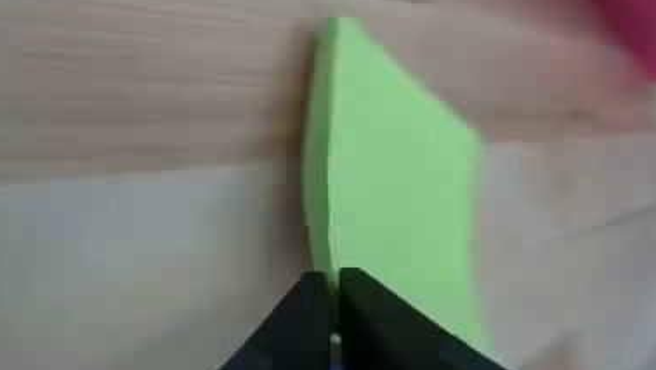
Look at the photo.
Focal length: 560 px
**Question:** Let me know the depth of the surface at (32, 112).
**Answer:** Approximately 0.093 m

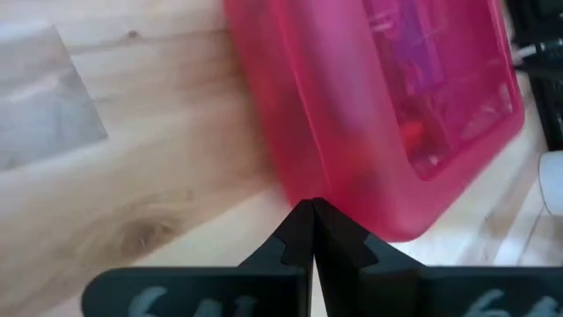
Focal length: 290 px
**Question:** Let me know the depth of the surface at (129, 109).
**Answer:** Approximately 0.111 m

